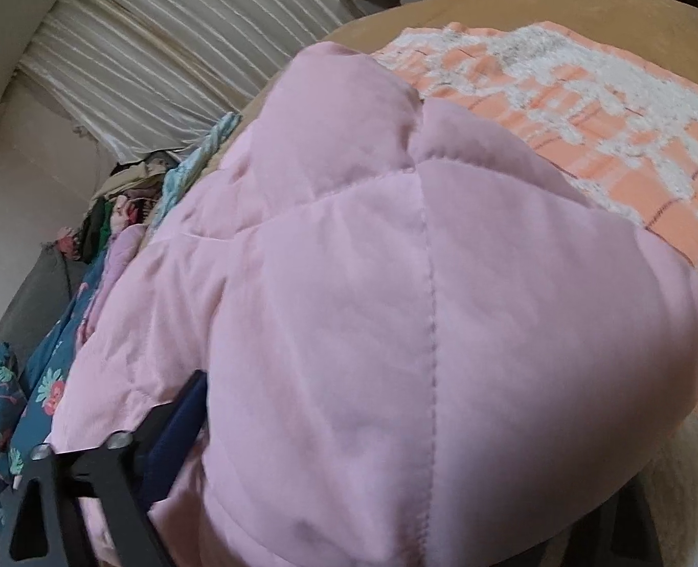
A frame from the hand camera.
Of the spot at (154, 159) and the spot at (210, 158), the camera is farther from the spot at (154, 159).
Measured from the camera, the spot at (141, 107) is 6 ft away.
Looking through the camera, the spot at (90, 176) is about 7 ft away.
